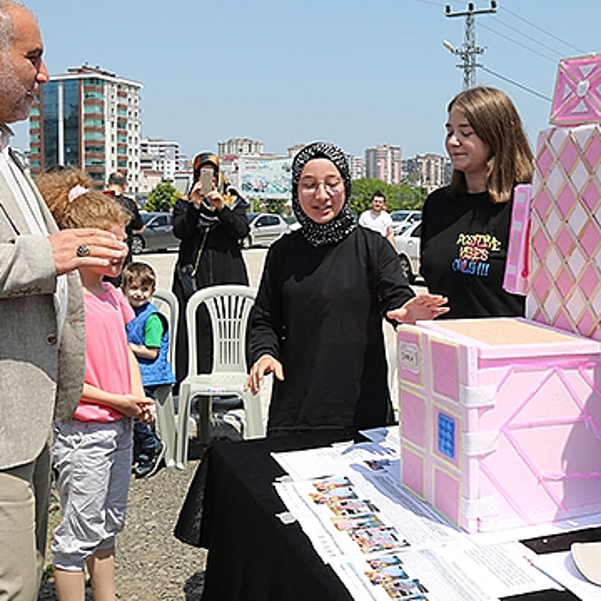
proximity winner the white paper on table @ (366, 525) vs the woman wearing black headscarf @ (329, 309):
The white paper on table
